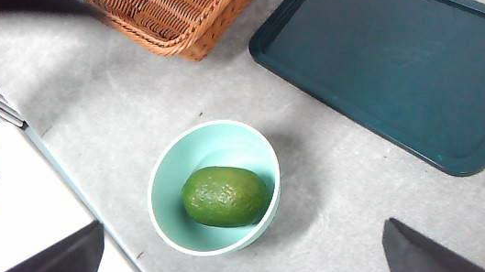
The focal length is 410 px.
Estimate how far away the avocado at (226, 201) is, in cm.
34.9
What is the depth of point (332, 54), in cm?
42.6
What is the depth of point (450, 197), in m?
0.333
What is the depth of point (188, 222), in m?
0.378
